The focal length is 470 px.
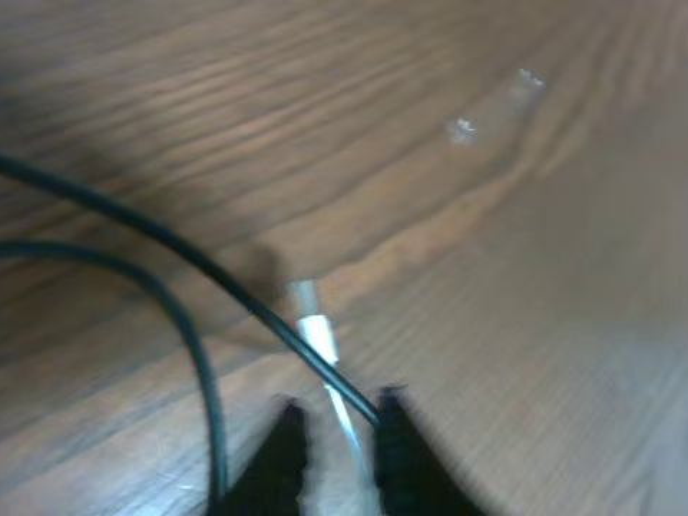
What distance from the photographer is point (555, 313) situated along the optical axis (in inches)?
9.61

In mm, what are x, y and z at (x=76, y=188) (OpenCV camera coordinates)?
(-83, -22, 144)

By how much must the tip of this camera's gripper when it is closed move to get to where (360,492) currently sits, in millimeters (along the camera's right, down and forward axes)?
(7, 55, 80)

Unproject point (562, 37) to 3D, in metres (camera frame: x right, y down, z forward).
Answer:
(0.134, -0.135, 0.284)

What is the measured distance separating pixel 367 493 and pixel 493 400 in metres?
0.075

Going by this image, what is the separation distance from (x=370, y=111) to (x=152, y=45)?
0.295 ft

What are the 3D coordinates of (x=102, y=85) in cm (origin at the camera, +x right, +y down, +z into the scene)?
(-8.0, -5.7, 15.2)

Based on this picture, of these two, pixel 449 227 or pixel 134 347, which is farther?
pixel 449 227

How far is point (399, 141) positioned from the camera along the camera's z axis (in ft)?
0.687

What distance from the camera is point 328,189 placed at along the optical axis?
18.8cm

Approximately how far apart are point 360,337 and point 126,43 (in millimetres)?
135

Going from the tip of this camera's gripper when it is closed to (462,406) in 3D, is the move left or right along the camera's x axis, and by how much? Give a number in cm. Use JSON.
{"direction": "right", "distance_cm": 5.3}

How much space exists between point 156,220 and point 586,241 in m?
0.230

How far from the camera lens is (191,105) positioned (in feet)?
0.543

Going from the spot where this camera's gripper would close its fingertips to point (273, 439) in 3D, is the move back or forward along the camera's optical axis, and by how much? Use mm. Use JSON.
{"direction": "back", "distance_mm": 22}

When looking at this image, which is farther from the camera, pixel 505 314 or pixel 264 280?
pixel 505 314

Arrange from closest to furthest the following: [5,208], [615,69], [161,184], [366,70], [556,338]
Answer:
[5,208], [161,184], [366,70], [556,338], [615,69]

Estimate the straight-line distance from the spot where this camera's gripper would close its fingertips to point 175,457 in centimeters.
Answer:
7.9

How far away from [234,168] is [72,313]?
72 mm

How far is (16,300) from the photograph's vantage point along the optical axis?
0.434 ft

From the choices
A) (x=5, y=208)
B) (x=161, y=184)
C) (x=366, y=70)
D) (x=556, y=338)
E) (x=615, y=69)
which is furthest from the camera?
(x=615, y=69)

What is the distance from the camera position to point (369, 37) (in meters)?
0.210

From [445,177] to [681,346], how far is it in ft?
0.690

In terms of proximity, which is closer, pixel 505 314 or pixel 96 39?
pixel 96 39

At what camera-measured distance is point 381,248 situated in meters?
0.196

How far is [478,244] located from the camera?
0.224 m

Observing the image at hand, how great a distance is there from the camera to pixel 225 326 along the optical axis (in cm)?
16.0
